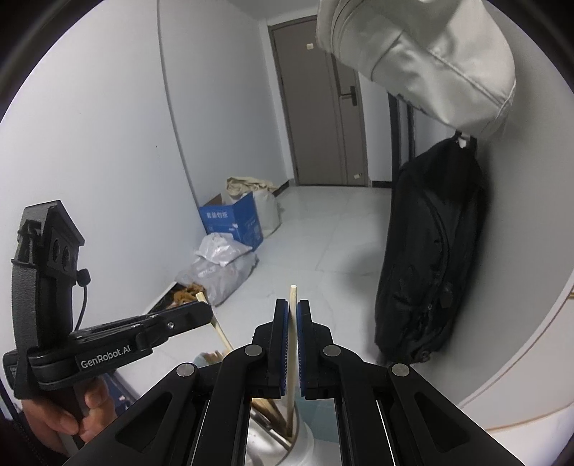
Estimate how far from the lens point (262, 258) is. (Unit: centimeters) 140.5 centimeters.
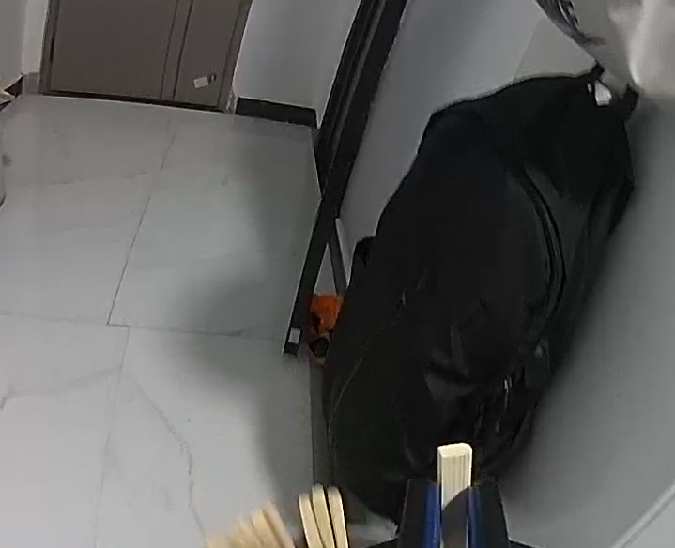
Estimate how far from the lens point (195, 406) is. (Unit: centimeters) 104.3 centimeters.
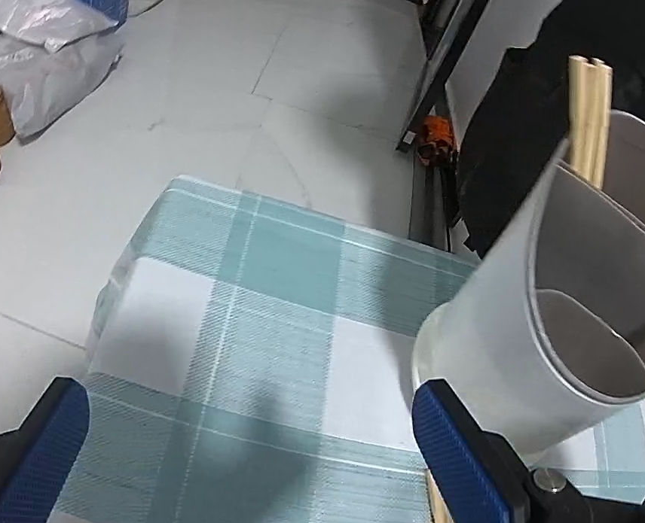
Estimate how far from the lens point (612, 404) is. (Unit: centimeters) 16.6 centimeters.
